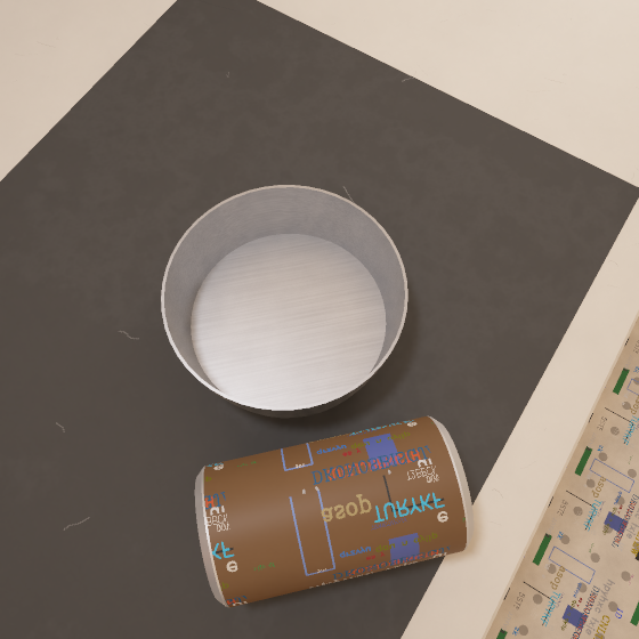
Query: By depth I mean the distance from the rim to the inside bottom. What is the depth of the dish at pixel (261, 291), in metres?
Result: 0.043
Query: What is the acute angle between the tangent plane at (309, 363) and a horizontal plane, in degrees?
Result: 0
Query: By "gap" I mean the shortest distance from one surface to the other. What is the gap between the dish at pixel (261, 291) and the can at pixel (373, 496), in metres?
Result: 0.016
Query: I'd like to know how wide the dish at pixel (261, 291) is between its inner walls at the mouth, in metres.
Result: 0.129
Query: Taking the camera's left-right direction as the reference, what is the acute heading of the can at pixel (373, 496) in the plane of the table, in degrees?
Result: 13
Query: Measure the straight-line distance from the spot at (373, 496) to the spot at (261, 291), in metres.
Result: 0.155
